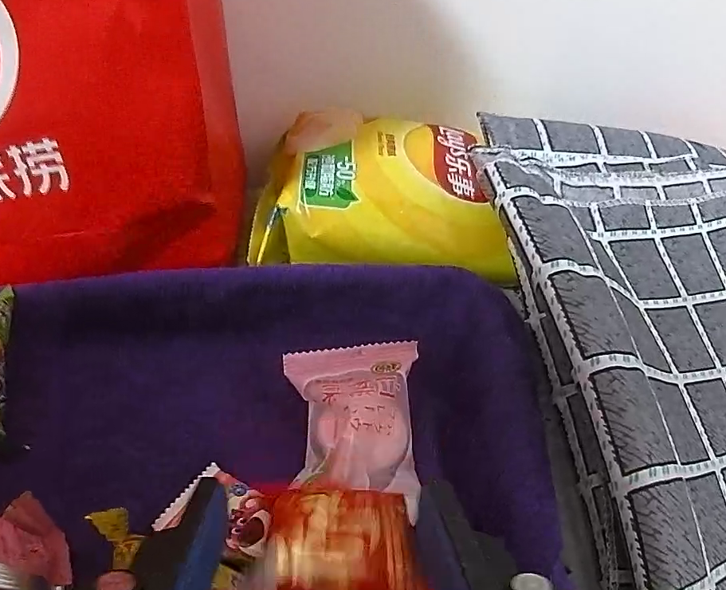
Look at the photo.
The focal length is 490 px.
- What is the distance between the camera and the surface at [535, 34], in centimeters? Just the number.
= 27.2
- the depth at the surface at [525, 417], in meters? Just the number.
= 0.167
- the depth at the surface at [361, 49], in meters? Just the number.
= 0.275
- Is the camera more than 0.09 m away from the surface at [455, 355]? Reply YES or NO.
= YES
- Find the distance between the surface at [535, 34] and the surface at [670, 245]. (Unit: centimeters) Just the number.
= 15.4
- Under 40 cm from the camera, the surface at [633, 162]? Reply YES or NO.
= YES
